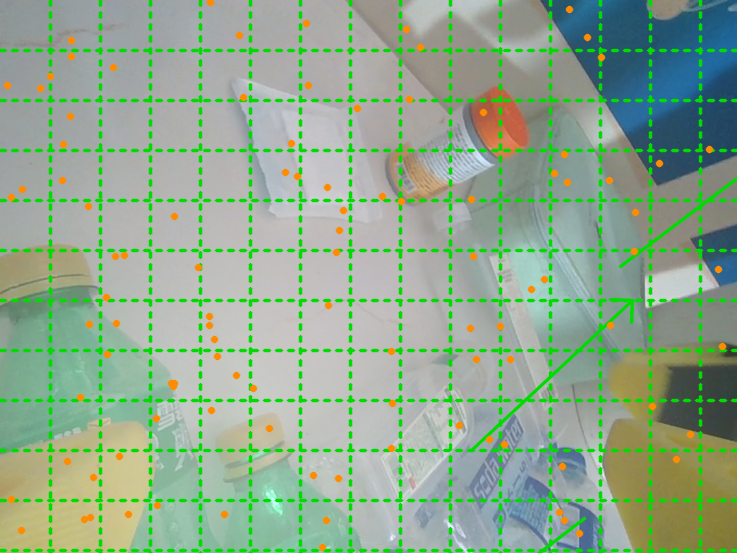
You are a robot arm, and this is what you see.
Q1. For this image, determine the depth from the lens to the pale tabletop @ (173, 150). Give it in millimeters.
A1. 253 millimetres

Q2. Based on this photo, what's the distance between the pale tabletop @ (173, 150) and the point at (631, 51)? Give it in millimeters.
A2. 464 millimetres

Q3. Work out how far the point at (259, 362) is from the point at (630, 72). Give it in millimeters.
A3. 489 millimetres

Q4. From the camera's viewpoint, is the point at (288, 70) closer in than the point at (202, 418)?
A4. nope

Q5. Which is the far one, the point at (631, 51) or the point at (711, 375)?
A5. the point at (631, 51)

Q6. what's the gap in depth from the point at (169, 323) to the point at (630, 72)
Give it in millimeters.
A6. 256 millimetres

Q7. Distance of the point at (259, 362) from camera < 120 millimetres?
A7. nope

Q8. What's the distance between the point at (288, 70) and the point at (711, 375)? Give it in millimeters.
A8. 326 millimetres

